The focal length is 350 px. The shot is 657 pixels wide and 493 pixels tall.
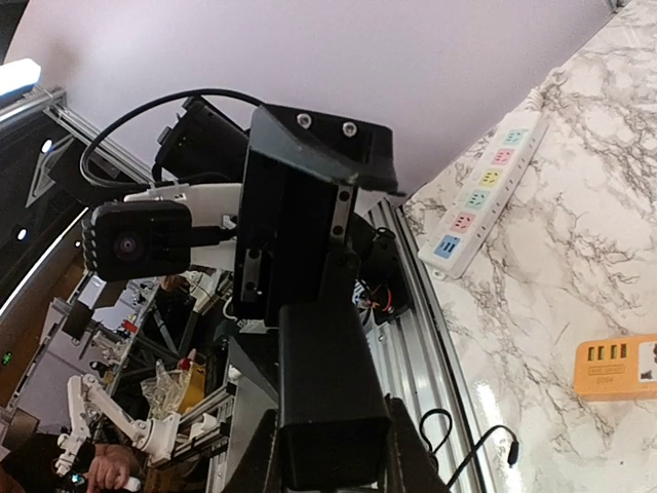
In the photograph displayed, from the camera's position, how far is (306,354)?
3.50 inches

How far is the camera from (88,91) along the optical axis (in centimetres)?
59.9

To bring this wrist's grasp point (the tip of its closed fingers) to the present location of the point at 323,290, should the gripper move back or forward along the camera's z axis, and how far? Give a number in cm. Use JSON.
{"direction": "forward", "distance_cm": 10.2}

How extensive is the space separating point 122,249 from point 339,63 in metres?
0.57

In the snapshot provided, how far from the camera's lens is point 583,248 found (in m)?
0.32

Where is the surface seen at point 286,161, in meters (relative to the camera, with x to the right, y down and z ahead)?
(-0.012, -0.030, 0.128)

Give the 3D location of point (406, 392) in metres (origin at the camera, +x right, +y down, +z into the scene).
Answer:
(0.109, 0.189, 0.417)

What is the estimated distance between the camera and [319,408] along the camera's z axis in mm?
72

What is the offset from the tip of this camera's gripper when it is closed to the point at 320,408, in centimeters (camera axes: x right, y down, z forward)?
(-0.1, -1.6, -2.1)

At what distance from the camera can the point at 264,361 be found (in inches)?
6.49

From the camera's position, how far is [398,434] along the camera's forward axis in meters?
0.07

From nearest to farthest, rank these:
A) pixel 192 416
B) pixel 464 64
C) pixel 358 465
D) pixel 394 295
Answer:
pixel 358 465 < pixel 394 295 < pixel 464 64 < pixel 192 416

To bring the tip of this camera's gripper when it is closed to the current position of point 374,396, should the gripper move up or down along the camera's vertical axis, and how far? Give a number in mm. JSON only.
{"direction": "up", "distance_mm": 17}

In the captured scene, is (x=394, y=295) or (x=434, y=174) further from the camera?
(x=434, y=174)

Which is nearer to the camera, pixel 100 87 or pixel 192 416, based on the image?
pixel 100 87

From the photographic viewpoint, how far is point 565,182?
1.280 ft

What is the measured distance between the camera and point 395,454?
6.4cm

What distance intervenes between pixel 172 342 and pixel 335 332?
3797 mm

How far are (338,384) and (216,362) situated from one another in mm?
1062

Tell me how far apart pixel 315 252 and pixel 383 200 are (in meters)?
0.59

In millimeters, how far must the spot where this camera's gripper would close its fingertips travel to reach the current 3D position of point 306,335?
27

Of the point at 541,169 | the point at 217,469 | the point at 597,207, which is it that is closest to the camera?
the point at 597,207

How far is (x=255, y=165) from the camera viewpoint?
163 mm

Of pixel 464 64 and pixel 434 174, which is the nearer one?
pixel 464 64

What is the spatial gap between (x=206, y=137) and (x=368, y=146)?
0.13 m

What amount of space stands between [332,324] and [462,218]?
0.43m

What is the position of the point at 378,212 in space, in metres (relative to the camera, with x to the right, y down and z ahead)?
(0.124, -0.069, 0.751)
